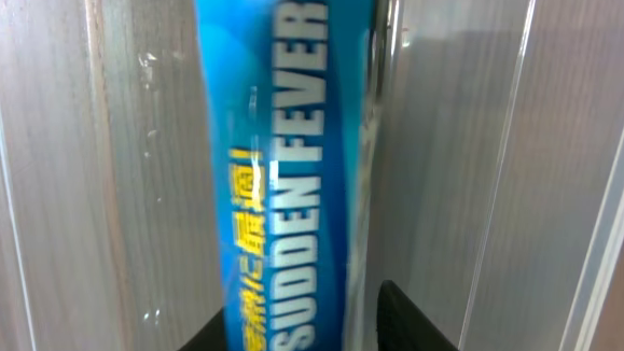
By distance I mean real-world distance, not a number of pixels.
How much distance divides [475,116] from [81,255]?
191 mm

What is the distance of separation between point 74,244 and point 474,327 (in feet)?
0.75

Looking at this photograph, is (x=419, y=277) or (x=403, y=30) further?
(x=419, y=277)

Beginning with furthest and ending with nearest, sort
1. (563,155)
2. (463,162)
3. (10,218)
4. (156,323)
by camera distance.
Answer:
1. (563,155)
2. (463,162)
3. (156,323)
4. (10,218)

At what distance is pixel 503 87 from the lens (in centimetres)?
18.1

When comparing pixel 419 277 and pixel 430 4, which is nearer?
pixel 430 4

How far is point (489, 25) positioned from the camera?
0.17 meters

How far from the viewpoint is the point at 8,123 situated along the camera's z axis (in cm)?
12.0

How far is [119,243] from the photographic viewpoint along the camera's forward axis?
0.461ft

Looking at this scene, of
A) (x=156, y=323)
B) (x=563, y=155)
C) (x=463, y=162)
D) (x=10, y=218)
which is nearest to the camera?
(x=10, y=218)

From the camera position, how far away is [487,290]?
0.712ft

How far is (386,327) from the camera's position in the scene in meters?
0.08

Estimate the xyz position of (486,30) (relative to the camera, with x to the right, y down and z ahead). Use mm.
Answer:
(85, -71, 169)

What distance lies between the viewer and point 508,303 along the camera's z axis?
0.745ft

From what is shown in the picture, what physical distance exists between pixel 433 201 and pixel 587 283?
0.555ft

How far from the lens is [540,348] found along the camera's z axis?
0.828 feet

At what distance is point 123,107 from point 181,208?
0.145 ft

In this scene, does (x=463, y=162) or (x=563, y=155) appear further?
(x=563, y=155)

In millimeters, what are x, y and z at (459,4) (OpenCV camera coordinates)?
(69, -79, 161)

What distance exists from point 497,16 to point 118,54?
169 millimetres

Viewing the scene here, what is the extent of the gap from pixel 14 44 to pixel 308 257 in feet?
0.40

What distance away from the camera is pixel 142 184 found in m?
0.14

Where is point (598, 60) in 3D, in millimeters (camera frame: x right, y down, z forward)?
(167, -67, 198)
